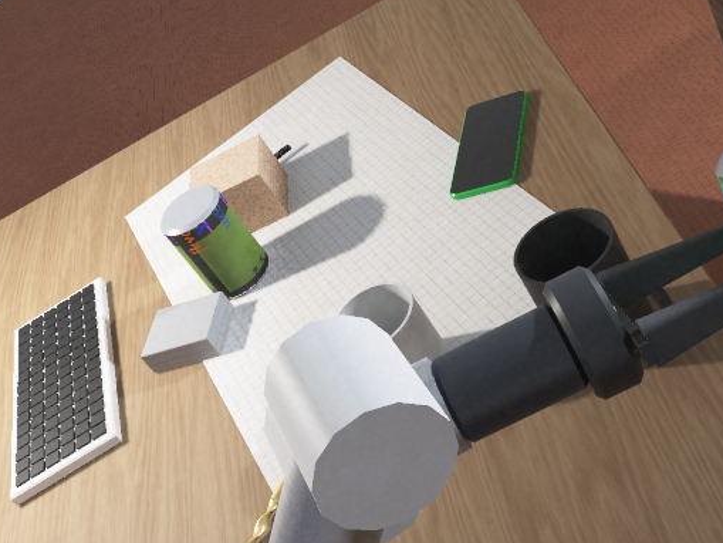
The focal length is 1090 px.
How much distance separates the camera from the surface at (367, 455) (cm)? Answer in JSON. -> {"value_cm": 52.7}
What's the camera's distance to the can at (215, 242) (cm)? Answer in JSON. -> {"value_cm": 113.9}
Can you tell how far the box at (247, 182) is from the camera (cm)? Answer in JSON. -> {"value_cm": 122.2}
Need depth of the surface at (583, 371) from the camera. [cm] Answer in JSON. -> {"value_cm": 61.7}
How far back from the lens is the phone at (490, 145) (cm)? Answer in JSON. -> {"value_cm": 114.1}
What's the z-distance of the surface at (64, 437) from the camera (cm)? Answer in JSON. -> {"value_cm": 113.6}
